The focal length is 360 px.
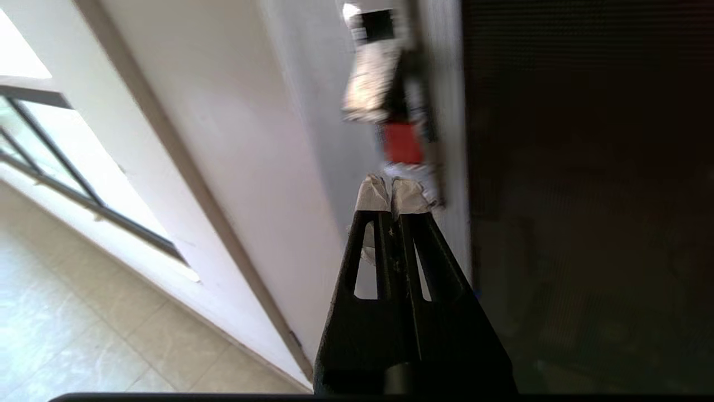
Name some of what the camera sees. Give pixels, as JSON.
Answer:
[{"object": "red latch", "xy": [403, 142]}]

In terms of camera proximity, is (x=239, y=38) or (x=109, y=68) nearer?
(x=239, y=38)

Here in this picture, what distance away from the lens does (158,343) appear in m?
1.832

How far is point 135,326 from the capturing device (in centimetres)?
191.9

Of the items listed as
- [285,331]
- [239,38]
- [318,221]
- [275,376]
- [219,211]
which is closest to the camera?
[239,38]

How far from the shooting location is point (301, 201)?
0.601 metres

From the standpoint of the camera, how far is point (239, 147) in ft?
2.017

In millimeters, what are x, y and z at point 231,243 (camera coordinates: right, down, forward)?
(-329, 108, 930)

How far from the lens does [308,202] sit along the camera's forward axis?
23.28 inches

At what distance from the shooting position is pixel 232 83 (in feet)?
1.674

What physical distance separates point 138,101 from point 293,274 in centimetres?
48.4

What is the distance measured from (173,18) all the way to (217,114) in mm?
151

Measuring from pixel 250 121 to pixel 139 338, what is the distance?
1.854 metres

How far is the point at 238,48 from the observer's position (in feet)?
1.501

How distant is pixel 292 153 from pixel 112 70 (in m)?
0.421

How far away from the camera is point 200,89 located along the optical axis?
57.0 centimetres

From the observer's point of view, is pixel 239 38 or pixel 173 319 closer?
pixel 239 38

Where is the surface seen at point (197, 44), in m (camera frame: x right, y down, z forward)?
(-0.229, -0.223, 0.504)
